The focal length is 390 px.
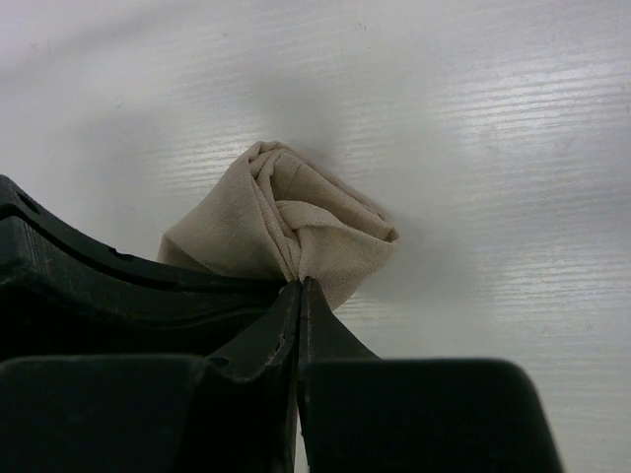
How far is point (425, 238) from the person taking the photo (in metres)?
0.173

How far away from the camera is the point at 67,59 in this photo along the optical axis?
0.656ft

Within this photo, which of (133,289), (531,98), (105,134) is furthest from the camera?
(105,134)

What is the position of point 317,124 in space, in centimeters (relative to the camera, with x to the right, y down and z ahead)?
(0.0, -5.1, 17.4)

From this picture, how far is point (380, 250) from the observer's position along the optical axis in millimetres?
158

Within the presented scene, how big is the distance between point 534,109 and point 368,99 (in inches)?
2.60

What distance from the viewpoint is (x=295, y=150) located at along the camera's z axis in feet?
0.586

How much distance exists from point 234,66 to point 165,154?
0.057 m

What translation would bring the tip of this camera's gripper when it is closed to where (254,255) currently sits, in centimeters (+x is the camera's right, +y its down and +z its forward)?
(-2.0, -1.3, 0.9)

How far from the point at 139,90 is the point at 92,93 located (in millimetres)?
29

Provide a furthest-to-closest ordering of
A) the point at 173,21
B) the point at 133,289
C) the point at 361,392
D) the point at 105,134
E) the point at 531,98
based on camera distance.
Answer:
the point at 105,134 > the point at 173,21 > the point at 531,98 > the point at 133,289 > the point at 361,392

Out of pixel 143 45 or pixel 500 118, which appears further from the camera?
pixel 143 45

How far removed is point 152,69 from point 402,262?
6.00 inches

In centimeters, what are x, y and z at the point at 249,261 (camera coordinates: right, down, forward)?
(-2.8, 0.9, 16.0)

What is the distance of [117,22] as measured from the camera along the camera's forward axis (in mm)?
188

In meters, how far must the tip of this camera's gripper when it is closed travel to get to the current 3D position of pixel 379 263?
0.034

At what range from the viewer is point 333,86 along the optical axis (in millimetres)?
169

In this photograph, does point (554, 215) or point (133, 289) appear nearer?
point (133, 289)

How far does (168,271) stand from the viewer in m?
0.135

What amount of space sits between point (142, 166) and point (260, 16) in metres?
0.095

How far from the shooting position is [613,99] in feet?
0.472

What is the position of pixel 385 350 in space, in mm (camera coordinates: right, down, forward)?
(33, 54, 189)

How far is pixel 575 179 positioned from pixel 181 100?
177mm

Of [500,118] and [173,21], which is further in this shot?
[173,21]

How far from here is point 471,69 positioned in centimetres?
15.4

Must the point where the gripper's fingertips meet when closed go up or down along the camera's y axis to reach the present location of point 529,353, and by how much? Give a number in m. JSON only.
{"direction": "down", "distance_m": 0.031}

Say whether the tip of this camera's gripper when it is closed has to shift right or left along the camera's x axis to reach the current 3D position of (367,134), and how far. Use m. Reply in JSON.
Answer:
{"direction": "right", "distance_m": 0.027}
